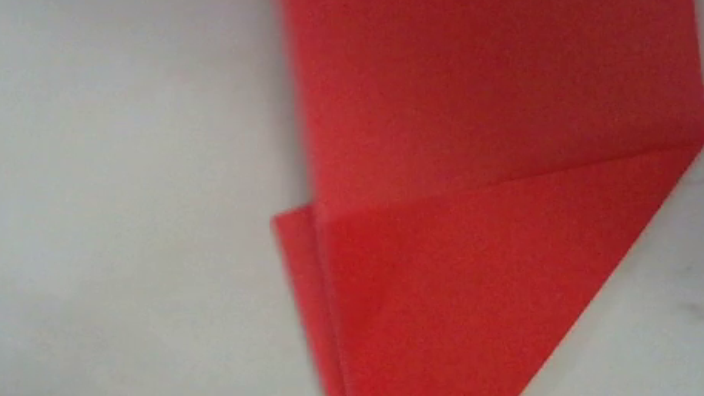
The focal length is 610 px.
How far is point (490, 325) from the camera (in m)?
0.16
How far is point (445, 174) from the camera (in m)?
0.15
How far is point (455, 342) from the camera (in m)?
0.16
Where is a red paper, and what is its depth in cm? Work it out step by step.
Position in the image: (492, 34)
Endpoints: (312, 174), (698, 149)
Apparent span = √((698 − 312)² + (174 − 149)²) = 387 px
Actual span ≈ 9.5 cm
Depth = focal length × actual span / apparent span = 610 × 9.5 / 387 = 15.0 cm
